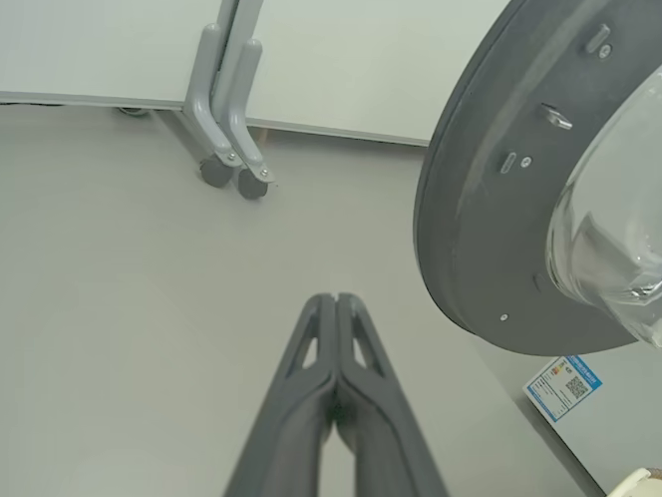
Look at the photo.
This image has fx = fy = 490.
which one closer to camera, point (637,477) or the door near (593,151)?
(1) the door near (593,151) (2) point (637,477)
1
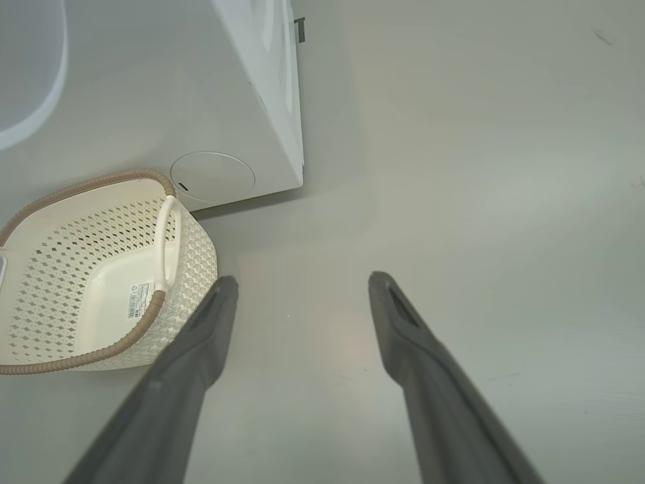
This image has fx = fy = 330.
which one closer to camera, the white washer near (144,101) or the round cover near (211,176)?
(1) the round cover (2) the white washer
2
